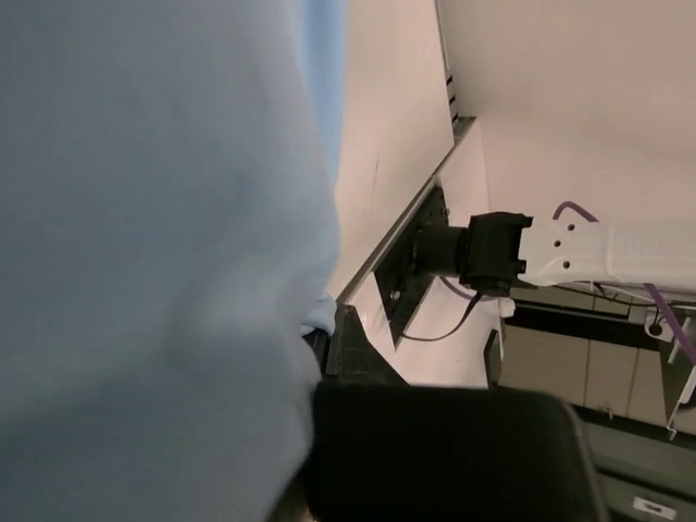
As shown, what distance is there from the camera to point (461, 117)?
695 mm

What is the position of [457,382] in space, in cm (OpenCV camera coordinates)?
(19.0, 20.6, 73.8)

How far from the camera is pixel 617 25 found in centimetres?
53.2

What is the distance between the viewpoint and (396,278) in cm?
49.0

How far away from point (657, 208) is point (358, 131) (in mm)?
523

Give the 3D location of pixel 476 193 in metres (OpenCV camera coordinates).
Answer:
(0.218, -0.120, 0.720)

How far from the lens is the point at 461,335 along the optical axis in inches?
29.16

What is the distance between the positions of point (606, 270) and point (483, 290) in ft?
0.417

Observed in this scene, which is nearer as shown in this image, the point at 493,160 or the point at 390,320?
the point at 390,320

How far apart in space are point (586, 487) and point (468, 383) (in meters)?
0.826

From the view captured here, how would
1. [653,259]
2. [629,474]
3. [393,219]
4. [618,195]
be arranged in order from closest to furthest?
[653,259], [393,219], [618,195], [629,474]

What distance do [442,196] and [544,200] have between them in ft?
0.831

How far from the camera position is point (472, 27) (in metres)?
0.611

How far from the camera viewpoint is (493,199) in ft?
2.533

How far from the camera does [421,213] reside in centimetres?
52.9

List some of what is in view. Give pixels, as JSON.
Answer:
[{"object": "blue cloth", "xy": [152, 216]}]

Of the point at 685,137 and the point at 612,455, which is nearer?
the point at 685,137

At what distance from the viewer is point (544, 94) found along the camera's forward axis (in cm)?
62.2
